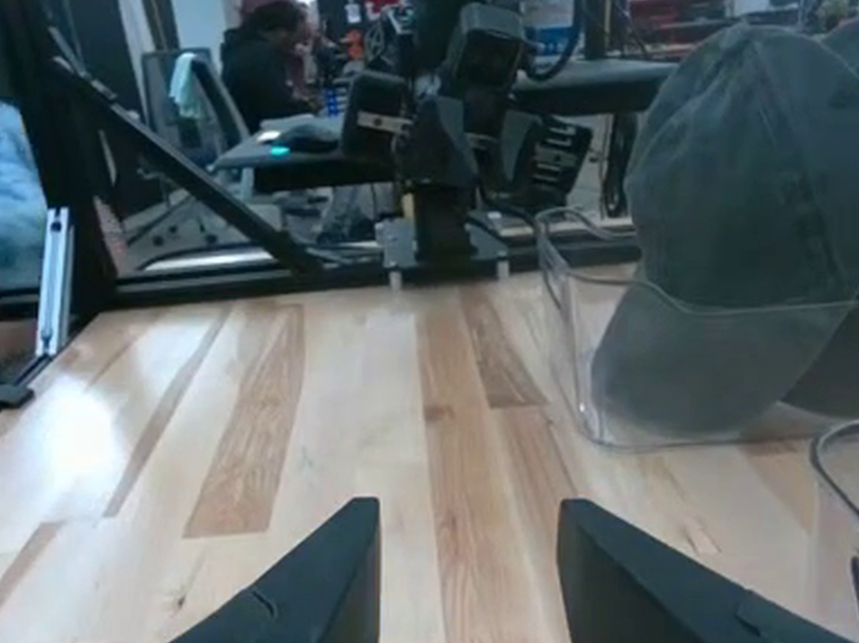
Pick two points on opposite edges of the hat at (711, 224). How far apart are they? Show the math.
Physical size ≈ 14.1 cm
Opposite edges: (635, 152), (830, 336)
Size in pixels = √((830 - 635)² + (336 - 152)²) = 268 px
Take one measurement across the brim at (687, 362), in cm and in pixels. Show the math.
Physical size ≈ 11.1 cm
Opposite edges: (596, 353), (801, 374)
Size in pixels = √((801 - 596)² + (374 - 353)²) = 206 px
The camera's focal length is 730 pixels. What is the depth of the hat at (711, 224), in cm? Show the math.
Depth = focal length × physical size / size in pixels = 730 × 14.1 / 268 = 38.4 cm
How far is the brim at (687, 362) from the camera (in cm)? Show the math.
Depth = focal length × physical size / size in pixels = 730 × 11.1 / 206 = 39.3 cm
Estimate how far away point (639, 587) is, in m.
0.076
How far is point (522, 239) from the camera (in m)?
0.780
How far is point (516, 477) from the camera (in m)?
0.411
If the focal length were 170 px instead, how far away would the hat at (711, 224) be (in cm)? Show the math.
Depth = focal length × physical size / size in pixels = 170 × 14.1 / 268 = 8.9 cm
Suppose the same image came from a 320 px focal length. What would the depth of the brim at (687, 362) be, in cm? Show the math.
Depth = focal length × physical size / size in pixels = 320 × 11.1 / 206 = 17.2 cm
